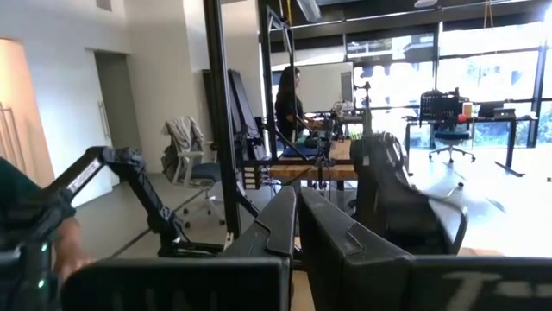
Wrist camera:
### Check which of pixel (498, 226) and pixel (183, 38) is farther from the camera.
pixel (183, 38)

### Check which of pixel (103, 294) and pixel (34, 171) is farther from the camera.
pixel (34, 171)

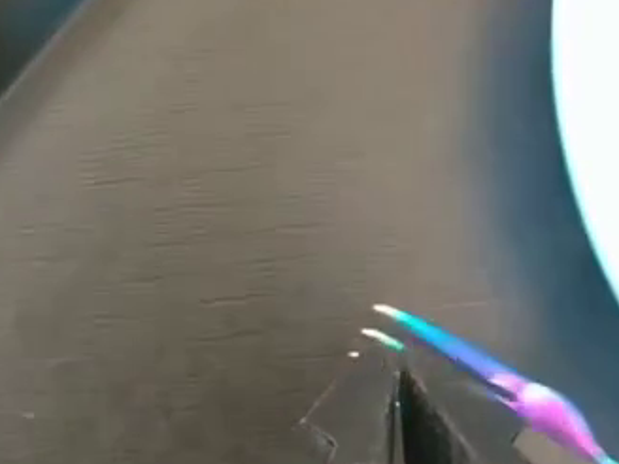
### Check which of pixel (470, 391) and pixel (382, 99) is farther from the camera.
pixel (382, 99)

